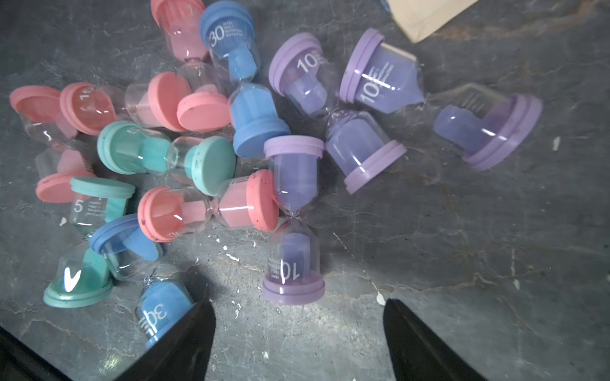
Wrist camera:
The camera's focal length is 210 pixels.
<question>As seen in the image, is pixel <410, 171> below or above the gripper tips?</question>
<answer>above</answer>
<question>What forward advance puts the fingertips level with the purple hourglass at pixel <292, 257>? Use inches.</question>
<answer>1.7 in</answer>
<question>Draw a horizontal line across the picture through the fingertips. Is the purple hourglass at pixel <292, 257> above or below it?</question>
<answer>above</answer>
